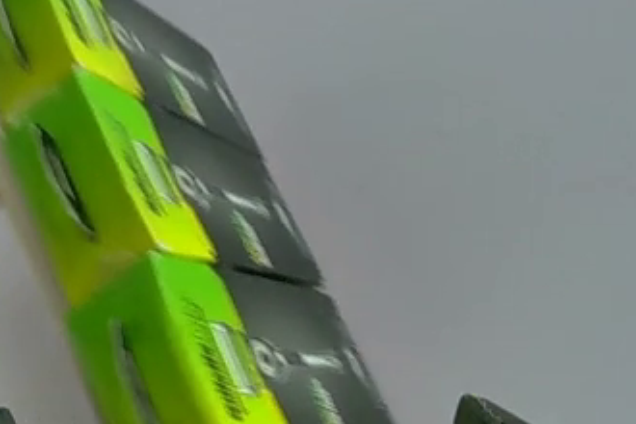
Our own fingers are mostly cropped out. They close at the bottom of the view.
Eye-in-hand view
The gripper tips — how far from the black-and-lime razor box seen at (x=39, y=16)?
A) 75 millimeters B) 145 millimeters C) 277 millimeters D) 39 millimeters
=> C
